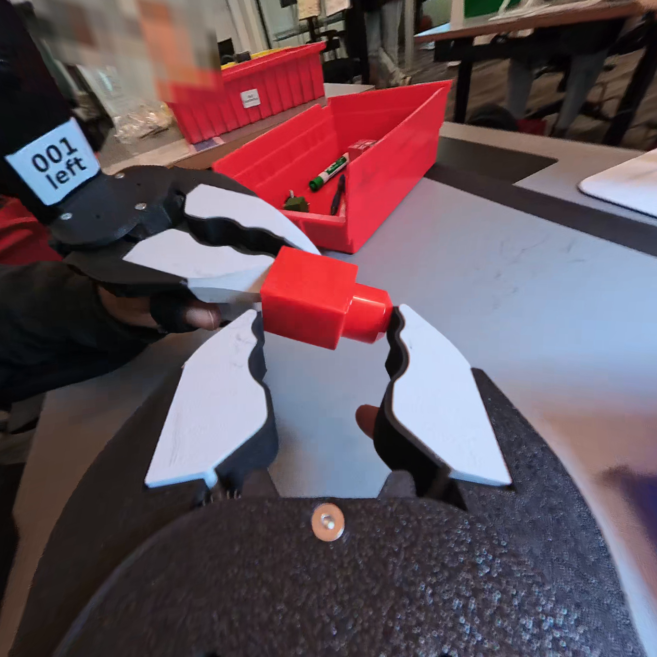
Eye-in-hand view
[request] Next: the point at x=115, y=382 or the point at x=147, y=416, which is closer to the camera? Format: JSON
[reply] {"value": "point at x=147, y=416"}
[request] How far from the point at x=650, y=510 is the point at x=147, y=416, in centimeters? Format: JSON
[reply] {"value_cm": 23.1}
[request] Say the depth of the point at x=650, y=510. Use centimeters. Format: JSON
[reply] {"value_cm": 13.9}
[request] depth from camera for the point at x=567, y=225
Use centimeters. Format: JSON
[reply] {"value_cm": 29.1}
